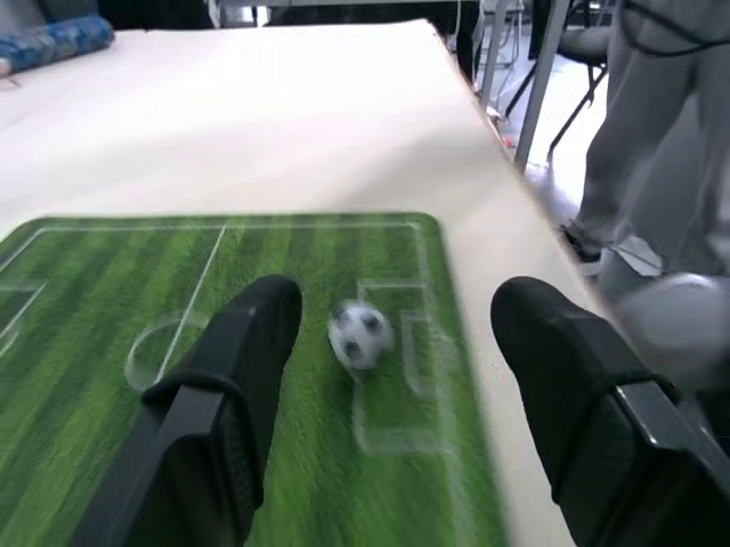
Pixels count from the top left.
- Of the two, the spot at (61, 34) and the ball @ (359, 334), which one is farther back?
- My answer is the spot at (61, 34).
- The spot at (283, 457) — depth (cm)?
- 14.3 cm, roughly.
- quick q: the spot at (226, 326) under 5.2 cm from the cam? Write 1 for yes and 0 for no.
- 0
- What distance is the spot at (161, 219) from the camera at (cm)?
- The depth is 26.6 cm.
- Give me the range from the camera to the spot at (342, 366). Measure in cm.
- About 17.0 cm from the camera.
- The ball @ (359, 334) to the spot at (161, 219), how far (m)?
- It comes to 0.166 m.
